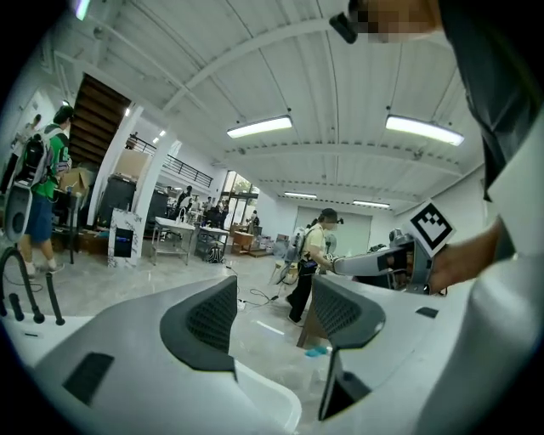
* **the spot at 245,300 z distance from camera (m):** 1.67
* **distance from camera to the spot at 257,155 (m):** 2.80
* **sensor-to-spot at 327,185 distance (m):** 3.88
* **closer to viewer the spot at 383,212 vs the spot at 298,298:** spot at 298,298
